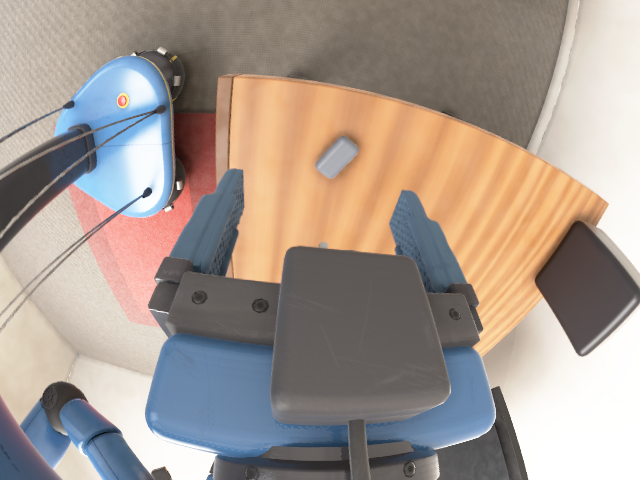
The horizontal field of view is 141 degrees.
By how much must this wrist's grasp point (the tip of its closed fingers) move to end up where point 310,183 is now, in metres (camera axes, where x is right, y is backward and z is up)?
(-0.011, -0.114, 0.034)

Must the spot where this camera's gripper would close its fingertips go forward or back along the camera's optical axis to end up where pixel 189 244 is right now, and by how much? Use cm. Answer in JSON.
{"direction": "back", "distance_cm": 6.4}

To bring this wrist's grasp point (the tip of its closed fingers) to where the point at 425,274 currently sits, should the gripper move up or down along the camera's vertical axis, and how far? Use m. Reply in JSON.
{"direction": "down", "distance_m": 0.042}

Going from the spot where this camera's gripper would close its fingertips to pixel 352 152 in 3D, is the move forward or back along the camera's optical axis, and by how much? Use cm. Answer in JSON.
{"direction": "forward", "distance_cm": 8.3}

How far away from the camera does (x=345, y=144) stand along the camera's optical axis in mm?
233

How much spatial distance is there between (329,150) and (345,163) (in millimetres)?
21

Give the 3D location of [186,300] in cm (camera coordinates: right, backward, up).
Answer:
(-3.7, -6.5, -1.7)

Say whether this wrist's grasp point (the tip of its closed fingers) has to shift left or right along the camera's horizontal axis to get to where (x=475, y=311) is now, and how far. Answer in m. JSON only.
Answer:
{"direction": "right", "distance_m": 0.062}

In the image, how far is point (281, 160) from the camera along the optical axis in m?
0.25

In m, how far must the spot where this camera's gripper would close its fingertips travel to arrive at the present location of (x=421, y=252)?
0.07

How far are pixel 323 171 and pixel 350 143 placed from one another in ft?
0.13

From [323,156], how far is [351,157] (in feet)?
0.09

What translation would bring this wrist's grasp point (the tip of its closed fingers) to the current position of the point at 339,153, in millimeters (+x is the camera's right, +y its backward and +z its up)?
(18, -83, 57)

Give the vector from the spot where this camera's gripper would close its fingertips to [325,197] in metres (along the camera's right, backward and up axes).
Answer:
(0.005, -0.127, 0.021)

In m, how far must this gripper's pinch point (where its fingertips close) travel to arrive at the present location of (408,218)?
0.05

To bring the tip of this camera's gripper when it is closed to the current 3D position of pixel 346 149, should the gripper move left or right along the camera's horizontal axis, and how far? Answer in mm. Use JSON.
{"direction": "right", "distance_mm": 24}

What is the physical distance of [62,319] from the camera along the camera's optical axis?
5.658 feet

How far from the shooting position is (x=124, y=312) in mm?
1586

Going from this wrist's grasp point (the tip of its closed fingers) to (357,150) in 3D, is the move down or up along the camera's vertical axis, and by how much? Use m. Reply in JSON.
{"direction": "up", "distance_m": 0.060}

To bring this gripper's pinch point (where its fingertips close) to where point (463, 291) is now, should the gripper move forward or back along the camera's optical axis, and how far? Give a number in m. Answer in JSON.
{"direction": "back", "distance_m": 0.063}
